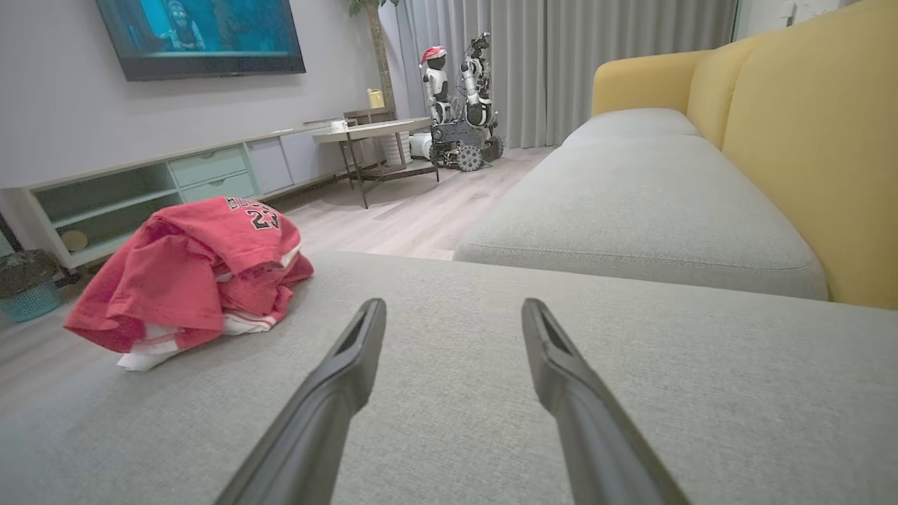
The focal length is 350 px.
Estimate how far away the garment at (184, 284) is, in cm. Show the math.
Actual size ≈ 13.6 cm
Edge pixels: (160, 210), (204, 343)
Apparent size = sqrt((204 - 160)^2 + (343 - 210)^2) = 140 px
Distance from the camera = focal length * actual size / apparent size = 350 * 13.6 / 140 = 34.0 cm
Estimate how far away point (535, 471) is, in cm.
19.2
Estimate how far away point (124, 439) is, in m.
0.264
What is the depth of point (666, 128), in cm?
143.9
